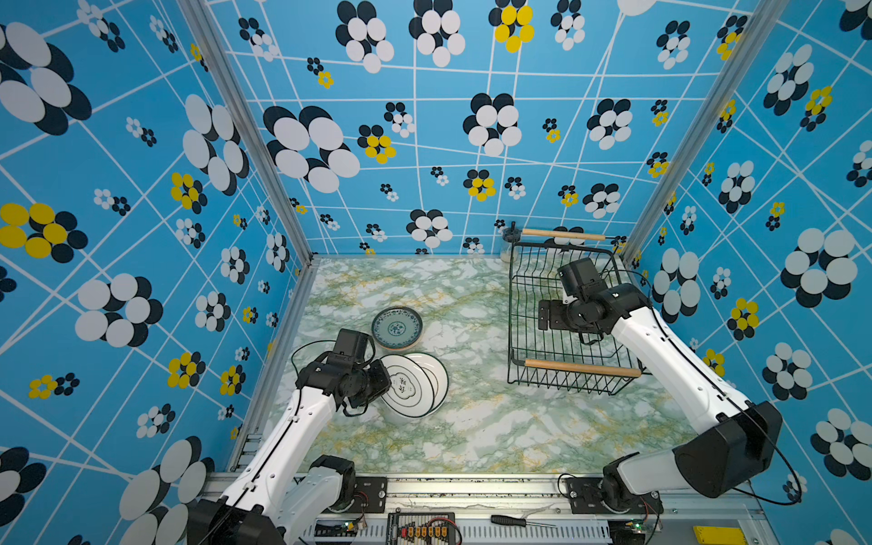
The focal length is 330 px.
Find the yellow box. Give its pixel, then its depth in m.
(705, 535), 0.696 m
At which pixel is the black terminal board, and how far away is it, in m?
(413, 527), 0.698 m
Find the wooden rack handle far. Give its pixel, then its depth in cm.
(557, 234), 101.5 cm
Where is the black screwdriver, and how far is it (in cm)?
(514, 521), 71.4 cm
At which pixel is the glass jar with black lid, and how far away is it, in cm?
(511, 235), 115.6 cm
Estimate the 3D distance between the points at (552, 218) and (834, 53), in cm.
65.9
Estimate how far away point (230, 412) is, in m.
0.851
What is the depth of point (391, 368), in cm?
86.9
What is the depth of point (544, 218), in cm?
114.2
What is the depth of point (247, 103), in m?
0.852
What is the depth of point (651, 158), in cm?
97.3
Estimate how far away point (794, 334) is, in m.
0.666
